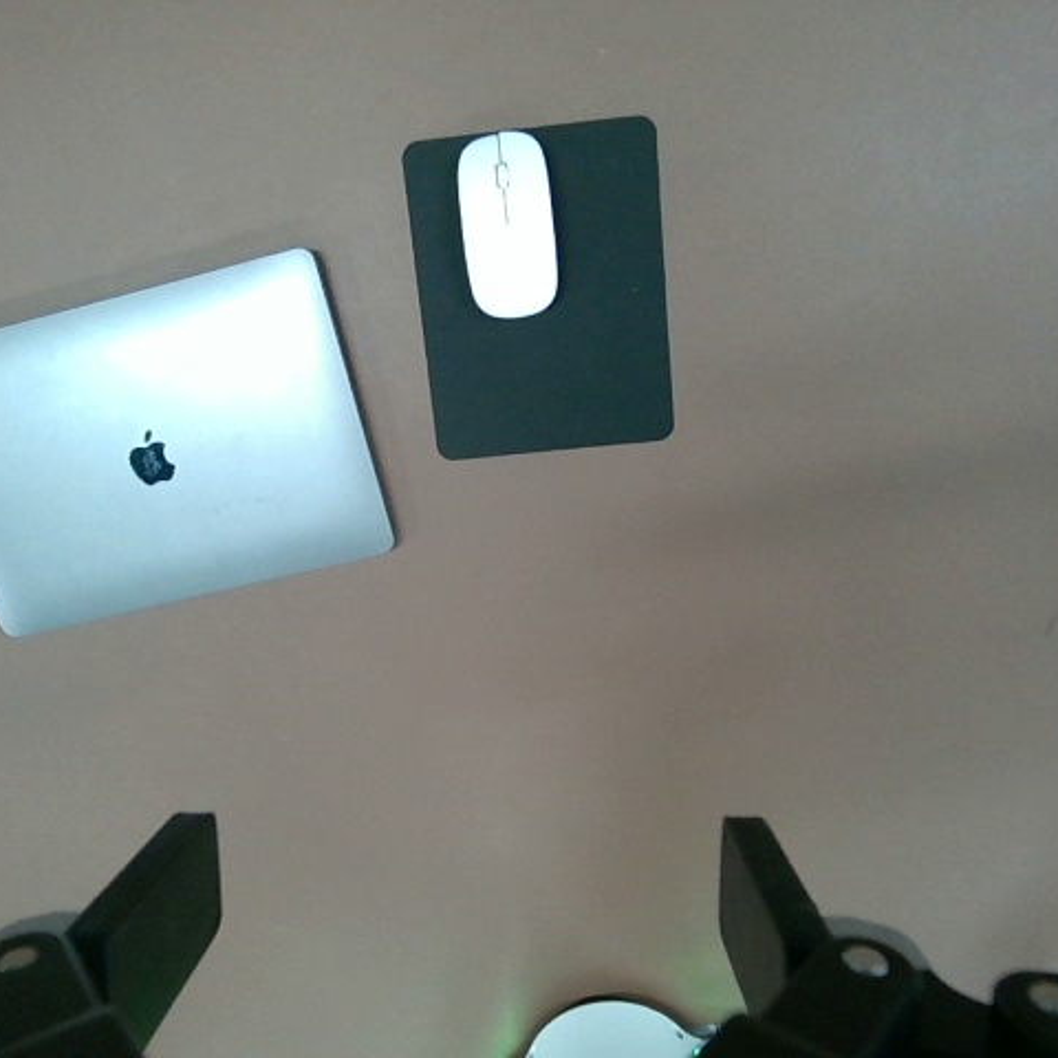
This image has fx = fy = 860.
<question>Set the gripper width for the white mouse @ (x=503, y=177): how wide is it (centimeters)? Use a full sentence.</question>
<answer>The white mouse @ (x=503, y=177) measures 5.7 centimetres across.</answer>
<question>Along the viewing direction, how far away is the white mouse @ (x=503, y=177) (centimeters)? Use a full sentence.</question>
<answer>The white mouse @ (x=503, y=177) lies at roughly 53.5 centimetres from the camera.</answer>
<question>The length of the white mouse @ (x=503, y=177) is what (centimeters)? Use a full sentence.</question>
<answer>The true length of the white mouse @ (x=503, y=177), not its pixel size, is 11.4 centimetres.</answer>
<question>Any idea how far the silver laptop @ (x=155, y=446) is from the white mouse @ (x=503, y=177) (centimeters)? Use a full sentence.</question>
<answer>As the crow flies, the silver laptop @ (x=155, y=446) to the white mouse @ (x=503, y=177) is 30.0 centimetres.</answer>
